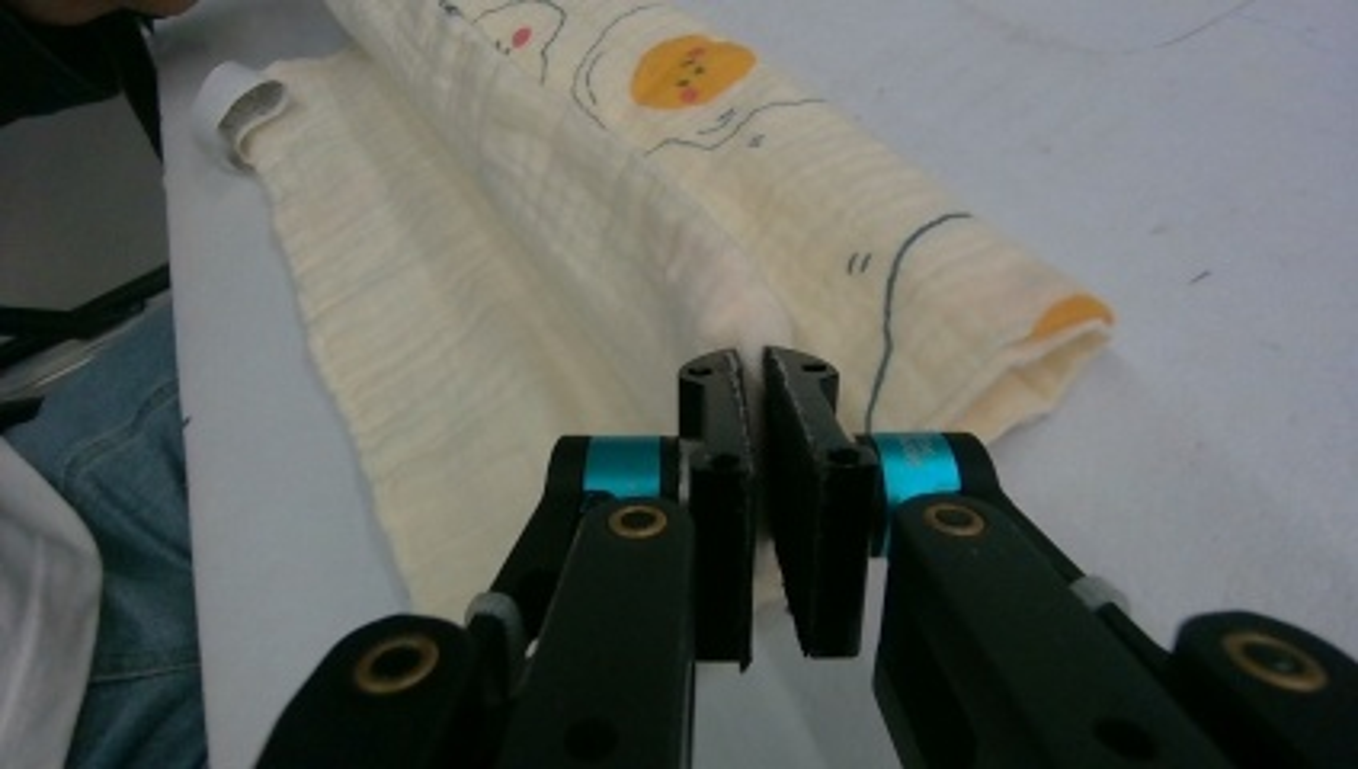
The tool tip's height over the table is 3.3 cm.
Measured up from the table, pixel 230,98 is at 1.9 cm.
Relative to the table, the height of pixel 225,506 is 0.0 cm.
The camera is 12.9 cm above the table.
